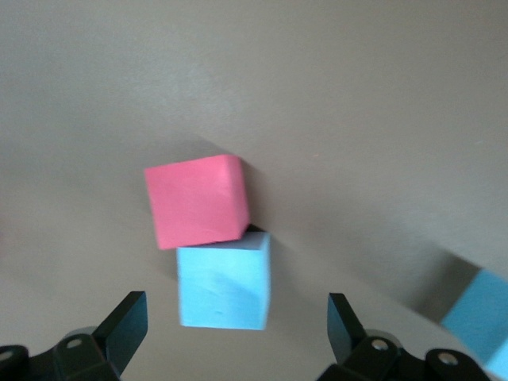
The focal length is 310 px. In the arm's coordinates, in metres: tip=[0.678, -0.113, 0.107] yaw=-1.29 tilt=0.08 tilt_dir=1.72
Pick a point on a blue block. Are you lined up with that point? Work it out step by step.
Blue block: at (225, 275)
Where the gripper would land: (247, 276)
Offset right in the image: about -0.016 m
Offset up in the image: about 0.000 m
Image right, in the arm's axes = (cos(yaw), sin(yaw)) = (cos(-1.29), sin(-1.29)) = (0.277, -0.961)
Image up, in the arm's axes = (-sin(yaw), cos(yaw)) = (0.961, 0.277)
Move = offset right * image right + offset up * image up = -0.016 * (0.277, -0.961) + 0.000 * (0.961, 0.277) = (-0.004, 0.015) m
New position = tip + move = (0.678, -0.113) + (-0.004, 0.015) = (0.674, -0.098) m
Length of the move = sqrt((-0.004)^2 + 0.015^2) = 0.016 m
Lined up (within 0.02 m)? 0.016 < 0.02, so yes
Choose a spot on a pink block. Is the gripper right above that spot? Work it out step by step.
Pink block: at (198, 198)
Where the gripper would land: (247, 276)
Offset right in the image: about -0.033 m
Offset up in the image: about 0.056 m
Image right, in the arm's axes = (cos(yaw), sin(yaw)) = (cos(-1.29), sin(-1.29)) = (0.277, -0.961)
Image up, in the arm's axes = (-sin(yaw), cos(yaw)) = (0.961, 0.277)
Move = offset right * image right + offset up * image up = -0.033 * (0.277, -0.961) + 0.056 * (0.961, 0.277) = (0.045, 0.047) m
New position = tip + move = (0.678, -0.113) + (0.045, 0.047) = (0.723, -0.066) m
Length of the move = sqrt(0.045^2 + 0.047^2) = 0.065 m
Lined up (within 0.02 m)? 0.065 >= 0.02, so no
